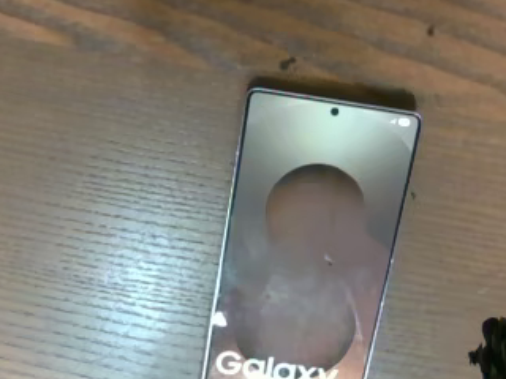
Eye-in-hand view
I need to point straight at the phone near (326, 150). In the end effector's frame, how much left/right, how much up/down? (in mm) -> right: 37, down: 21
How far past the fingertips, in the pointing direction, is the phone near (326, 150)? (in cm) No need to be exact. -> 13
